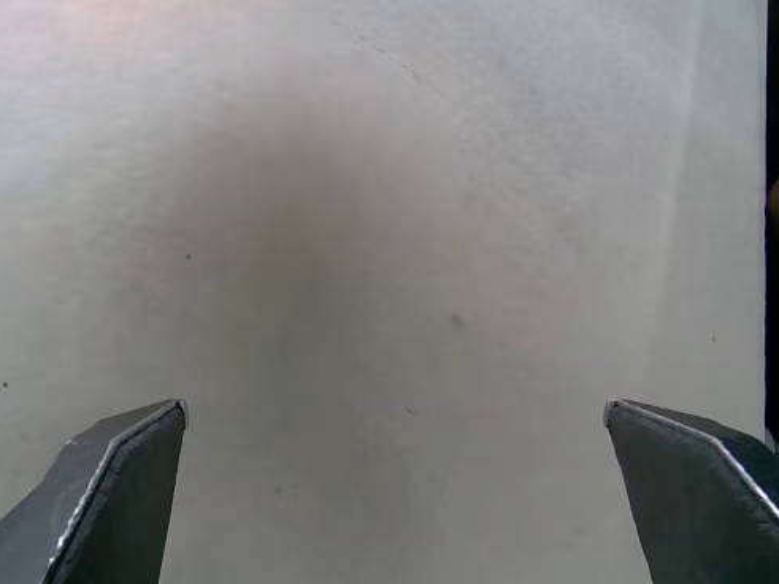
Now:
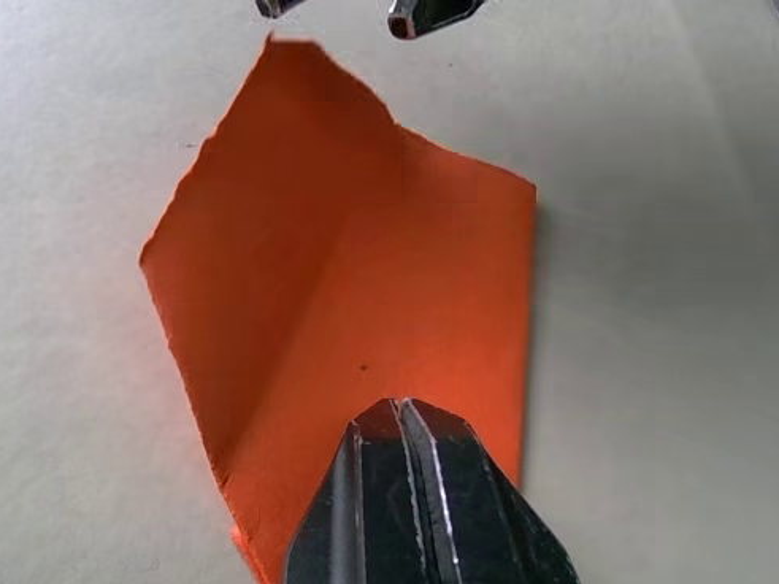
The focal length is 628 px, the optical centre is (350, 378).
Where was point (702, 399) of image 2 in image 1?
[561, 297]
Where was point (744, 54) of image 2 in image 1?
[699, 134]
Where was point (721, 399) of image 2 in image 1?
[572, 302]
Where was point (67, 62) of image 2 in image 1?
out of view
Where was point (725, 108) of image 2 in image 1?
[666, 161]
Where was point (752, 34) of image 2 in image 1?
[712, 124]
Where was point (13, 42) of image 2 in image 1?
out of view
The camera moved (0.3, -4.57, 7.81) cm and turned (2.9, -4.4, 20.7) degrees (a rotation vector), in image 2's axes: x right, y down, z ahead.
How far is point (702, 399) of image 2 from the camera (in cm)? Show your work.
Same point in image 1: (561, 297)
Lens distortion: small
With the camera's turn undone = (561, 297) rotated by (-2.9, 4.4, -20.7) degrees = (575, 248)
Parallax in y = 248 - 399 = -151 px
Pixels from centre = 248 - 378 = -130 px
Depth = (focal length * move down - pixels from centre * move ahead) / parallax = (628 * (-4.57) - (-130) * 7.81) / (-151) = (-2869.96 - (-1015.3)) / (-151) = -1854.66 / (-151) = 12.3 cm
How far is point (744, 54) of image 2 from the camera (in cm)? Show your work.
Same point in image 1: (699, 134)
Lens distortion: too large to triangulate
Depth: about 21.4 cm
